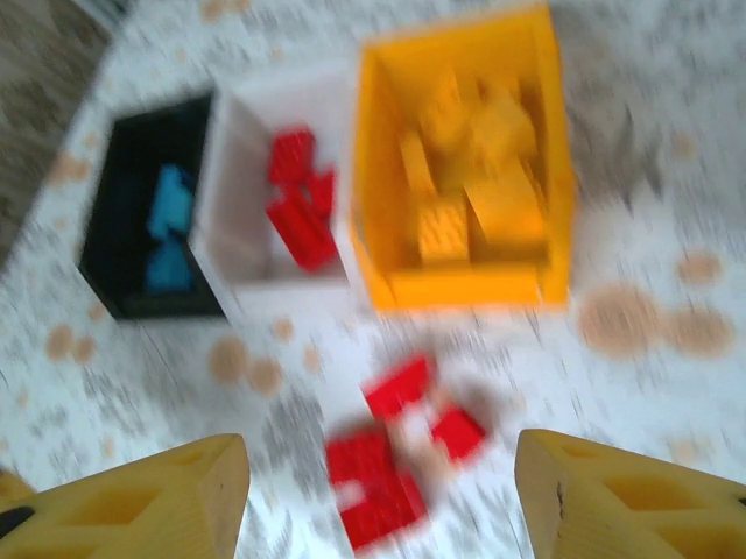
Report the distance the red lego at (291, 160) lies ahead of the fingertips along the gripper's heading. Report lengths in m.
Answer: 0.320 metres.
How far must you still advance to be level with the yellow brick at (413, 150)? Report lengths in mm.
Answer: 262 millimetres.
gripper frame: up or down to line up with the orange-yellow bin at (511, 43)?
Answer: Up.
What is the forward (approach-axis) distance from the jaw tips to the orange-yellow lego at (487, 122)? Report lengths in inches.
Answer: 9.2 inches.
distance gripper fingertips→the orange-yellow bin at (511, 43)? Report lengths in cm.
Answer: 28.4 centimetres.
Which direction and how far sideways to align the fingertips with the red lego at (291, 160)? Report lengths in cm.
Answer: 7.0 centimetres to the left.
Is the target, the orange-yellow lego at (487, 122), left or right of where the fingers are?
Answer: Right.
